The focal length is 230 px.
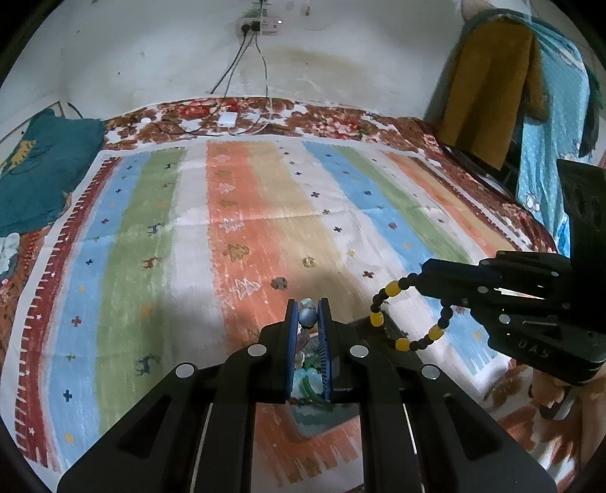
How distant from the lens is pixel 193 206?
0.407 metres

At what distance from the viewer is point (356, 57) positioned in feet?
2.733

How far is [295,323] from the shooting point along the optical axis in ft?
0.334

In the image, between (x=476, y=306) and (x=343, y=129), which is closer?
(x=476, y=306)

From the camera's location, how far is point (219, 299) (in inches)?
11.27

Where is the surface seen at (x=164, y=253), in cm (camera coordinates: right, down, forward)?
(-22.3, 0.5, 31.7)

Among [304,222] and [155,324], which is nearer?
[155,324]

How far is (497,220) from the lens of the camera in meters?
0.662

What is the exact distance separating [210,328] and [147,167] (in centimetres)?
50.0

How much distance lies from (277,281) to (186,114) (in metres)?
0.848

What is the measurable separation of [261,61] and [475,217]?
106.1cm

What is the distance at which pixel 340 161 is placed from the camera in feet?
2.245

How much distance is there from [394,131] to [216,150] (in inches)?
34.69

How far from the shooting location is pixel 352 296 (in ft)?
1.087

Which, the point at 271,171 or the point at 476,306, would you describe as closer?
the point at 476,306

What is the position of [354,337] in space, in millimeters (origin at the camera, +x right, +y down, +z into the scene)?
(19, 35, 88)

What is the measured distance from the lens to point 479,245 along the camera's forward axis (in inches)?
20.46

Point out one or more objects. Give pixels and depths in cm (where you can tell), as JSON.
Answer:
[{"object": "black-and-yellow bead bracelet", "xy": [401, 314]}, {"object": "pale bead bracelet", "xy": [306, 318]}, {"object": "striped mat", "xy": [197, 242], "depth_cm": 34.8}]
